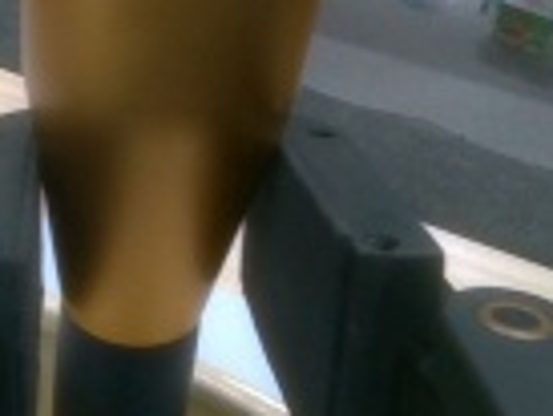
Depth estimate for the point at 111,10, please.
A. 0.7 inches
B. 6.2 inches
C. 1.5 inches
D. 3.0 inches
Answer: D
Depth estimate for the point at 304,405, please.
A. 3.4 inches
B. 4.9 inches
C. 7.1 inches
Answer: A
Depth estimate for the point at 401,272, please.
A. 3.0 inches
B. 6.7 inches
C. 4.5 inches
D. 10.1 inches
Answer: A
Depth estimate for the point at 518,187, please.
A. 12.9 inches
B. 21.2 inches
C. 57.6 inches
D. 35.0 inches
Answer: C
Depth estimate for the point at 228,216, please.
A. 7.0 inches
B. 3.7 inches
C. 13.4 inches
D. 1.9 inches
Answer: B
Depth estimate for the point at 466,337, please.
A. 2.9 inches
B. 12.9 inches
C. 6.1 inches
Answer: A
